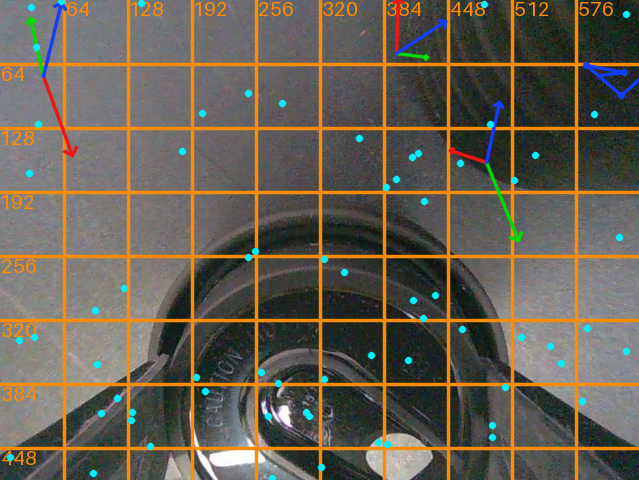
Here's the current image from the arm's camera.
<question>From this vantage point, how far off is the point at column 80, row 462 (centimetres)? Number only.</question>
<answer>6.2</answer>
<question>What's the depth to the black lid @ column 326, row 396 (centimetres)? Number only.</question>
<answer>8.7</answer>
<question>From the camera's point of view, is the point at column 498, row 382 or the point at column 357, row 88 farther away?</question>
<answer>point at column 357, row 88</answer>
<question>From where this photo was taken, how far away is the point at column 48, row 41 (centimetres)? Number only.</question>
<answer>12.3</answer>
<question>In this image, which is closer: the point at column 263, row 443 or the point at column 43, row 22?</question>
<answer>point at column 263, row 443</answer>
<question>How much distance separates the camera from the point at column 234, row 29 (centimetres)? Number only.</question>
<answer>12.0</answer>
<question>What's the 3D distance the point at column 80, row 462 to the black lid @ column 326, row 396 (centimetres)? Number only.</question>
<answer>4.6</answer>
